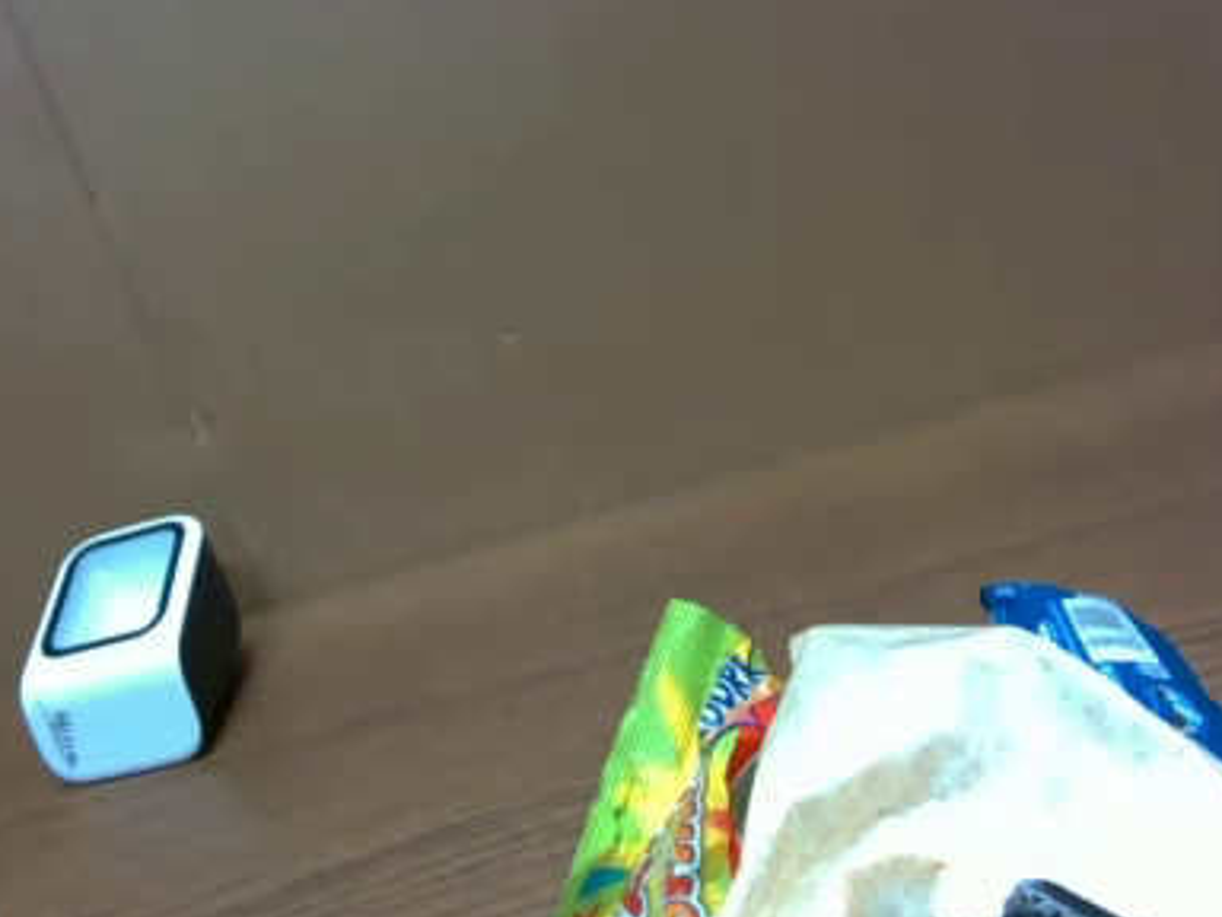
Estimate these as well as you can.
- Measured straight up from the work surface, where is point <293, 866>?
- roughly 0.0 cm
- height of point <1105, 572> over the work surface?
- roughly 0.0 cm
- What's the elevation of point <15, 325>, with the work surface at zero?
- roughly 21.1 cm
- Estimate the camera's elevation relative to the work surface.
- roughly 25.3 cm
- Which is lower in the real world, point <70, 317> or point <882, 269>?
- point <882, 269>
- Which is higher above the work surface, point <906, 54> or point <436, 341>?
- point <906, 54>
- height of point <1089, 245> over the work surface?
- roughly 6.8 cm
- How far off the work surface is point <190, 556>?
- roughly 8.0 cm
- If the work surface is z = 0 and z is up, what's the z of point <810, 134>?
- roughly 17.3 cm
